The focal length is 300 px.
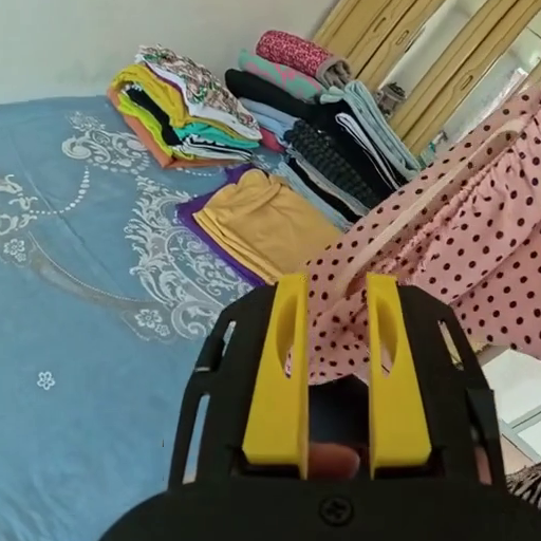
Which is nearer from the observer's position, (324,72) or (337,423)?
(337,423)

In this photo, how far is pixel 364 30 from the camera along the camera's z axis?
1.280 metres

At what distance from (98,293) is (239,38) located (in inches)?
53.82

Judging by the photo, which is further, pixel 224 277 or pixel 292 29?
pixel 292 29

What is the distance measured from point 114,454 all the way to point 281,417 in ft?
1.243

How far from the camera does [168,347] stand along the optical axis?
0.463 metres

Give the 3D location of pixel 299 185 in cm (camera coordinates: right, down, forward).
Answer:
(9.7, -30.5, 104.2)

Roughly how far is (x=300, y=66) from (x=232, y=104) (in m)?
0.431

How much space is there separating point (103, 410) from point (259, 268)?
0.416 m

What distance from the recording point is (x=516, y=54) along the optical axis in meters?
0.930

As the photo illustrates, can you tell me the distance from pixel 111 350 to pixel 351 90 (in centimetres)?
102.1

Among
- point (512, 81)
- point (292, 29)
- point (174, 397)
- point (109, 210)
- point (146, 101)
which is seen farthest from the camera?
point (292, 29)

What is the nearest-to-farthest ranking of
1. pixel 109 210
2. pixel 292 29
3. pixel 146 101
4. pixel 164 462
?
pixel 164 462, pixel 109 210, pixel 146 101, pixel 292 29

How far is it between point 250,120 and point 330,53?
0.485 meters

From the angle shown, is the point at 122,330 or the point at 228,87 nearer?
the point at 122,330

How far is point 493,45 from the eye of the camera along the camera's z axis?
95.6 centimetres

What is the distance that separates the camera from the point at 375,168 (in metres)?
0.907

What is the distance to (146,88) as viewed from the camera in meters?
0.773

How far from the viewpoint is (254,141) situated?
0.992 meters

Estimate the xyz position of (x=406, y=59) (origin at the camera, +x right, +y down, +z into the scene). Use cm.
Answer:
(66.1, -115.6, 125.8)

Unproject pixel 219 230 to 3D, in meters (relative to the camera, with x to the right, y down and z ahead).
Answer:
(-0.120, -0.092, 0.692)

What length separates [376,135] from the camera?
0.870m

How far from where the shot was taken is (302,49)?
1033 mm
